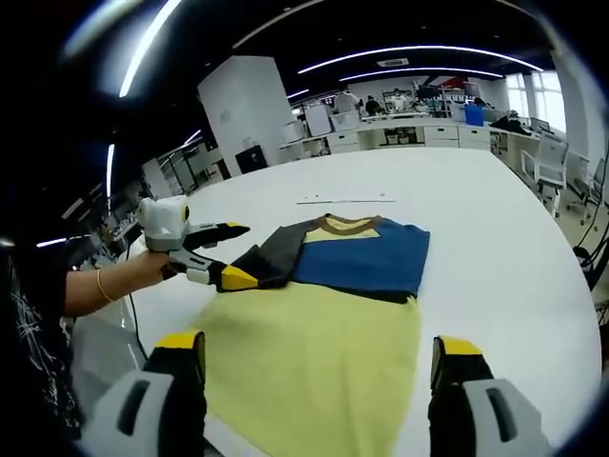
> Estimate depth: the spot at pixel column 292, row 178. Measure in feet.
2.8
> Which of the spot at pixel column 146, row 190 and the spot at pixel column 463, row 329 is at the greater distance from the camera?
spot at pixel column 146, row 190
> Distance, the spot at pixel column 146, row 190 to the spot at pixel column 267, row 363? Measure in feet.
22.9
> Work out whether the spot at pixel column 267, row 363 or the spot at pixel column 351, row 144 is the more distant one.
spot at pixel column 351, row 144
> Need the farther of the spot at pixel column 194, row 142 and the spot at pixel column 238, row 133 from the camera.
spot at pixel column 194, row 142
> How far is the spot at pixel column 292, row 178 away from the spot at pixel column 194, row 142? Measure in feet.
20.1
